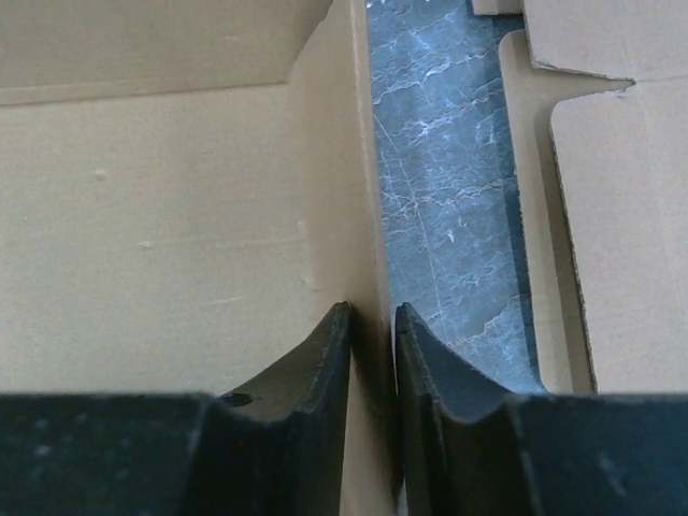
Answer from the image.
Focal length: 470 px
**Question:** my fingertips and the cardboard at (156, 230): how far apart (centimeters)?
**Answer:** 10.3

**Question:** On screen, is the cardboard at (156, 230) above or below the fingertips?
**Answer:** above

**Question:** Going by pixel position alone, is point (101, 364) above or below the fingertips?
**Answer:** below

